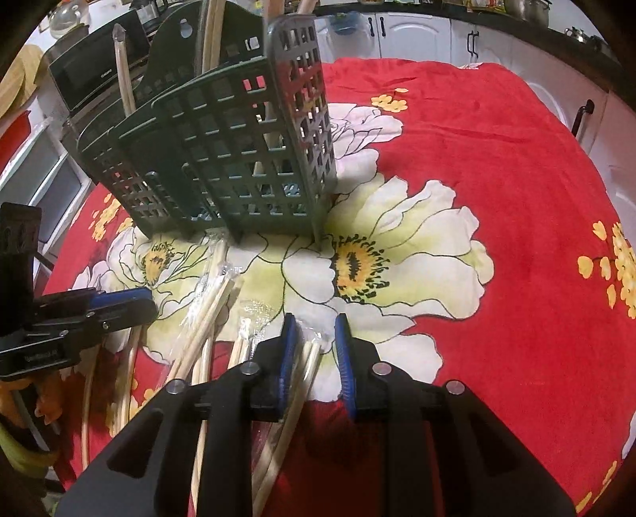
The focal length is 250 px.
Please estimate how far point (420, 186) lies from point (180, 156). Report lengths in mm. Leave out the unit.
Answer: 149
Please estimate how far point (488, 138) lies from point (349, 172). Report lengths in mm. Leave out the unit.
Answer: 140
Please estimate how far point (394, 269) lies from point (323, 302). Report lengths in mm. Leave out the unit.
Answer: 40
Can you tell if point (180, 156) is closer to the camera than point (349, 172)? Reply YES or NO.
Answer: YES
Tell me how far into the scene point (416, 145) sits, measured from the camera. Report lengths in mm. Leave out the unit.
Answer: 170
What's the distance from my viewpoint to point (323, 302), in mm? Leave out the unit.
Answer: 122
